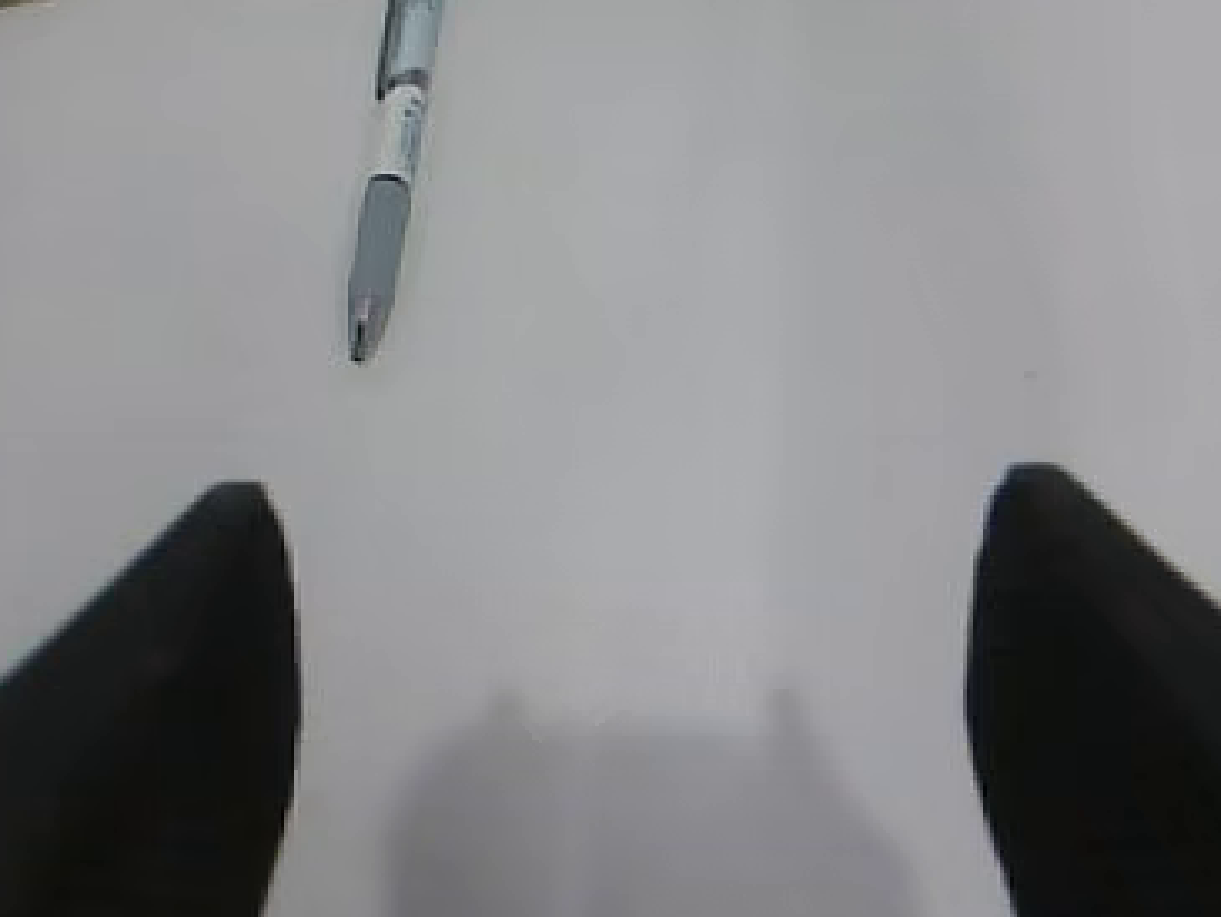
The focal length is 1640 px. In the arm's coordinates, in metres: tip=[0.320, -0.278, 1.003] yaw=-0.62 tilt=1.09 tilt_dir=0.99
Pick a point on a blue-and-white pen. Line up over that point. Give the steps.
Blue-and-white pen: pixel (389, 152)
Where the gripper would land: below the picture
Error right in the picture ≈ -0.074 m
Error up in the picture ≈ 0.233 m
Picture right, in the arm's axes = (cos(yaw), sin(yaw)) = (cos(-0.62), sin(-0.62)) = (0.814, -0.581)
Picture up, in the arm's axes = (-sin(yaw), cos(yaw)) = (0.581, 0.814)
Move = error right · picture right + error up · picture up = -0.074 · (0.814, -0.581) + 0.233 · (0.581, 0.814) = (0.075, 0.233) m
New position = tip + move = (0.320, -0.278) + (0.075, 0.233) = (0.395, -0.045) m
Distance to move = √(0.075² + 0.233²) = 0.245 m
Lined up to begin with (within 0.02 m)? 0.245 ≥ 0.02, so no
